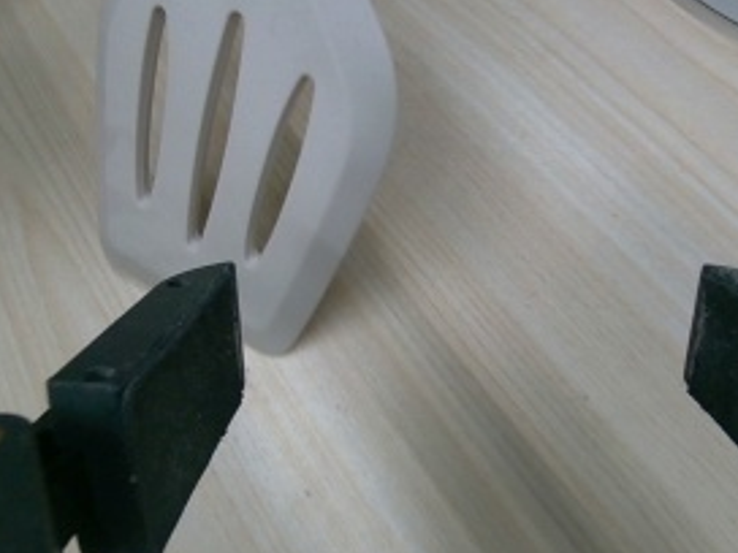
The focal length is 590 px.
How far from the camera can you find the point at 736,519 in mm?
122

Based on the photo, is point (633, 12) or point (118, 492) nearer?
point (118, 492)

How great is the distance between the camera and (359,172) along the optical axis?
131 mm

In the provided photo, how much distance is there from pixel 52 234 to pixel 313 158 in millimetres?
100

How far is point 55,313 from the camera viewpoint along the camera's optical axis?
17.6 cm

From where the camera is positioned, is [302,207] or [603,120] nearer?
[302,207]

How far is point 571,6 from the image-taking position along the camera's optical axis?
6.62 inches

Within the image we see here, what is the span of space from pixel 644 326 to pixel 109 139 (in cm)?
14.2

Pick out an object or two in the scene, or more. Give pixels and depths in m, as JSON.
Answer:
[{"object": "blade", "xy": [248, 126], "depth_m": 0.134}]

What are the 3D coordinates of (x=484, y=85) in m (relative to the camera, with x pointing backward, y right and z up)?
(-0.167, 0.034, 0.055)

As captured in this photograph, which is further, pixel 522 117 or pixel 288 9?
pixel 522 117

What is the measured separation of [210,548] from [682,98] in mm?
167

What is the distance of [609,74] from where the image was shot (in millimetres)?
159

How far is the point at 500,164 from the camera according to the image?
0.520 feet

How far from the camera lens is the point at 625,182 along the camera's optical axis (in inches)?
5.86

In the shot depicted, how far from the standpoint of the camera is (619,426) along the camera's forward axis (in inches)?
5.21

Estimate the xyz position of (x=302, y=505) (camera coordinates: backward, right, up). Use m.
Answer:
(-0.143, -0.015, -0.055)

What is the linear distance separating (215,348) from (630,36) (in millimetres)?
145
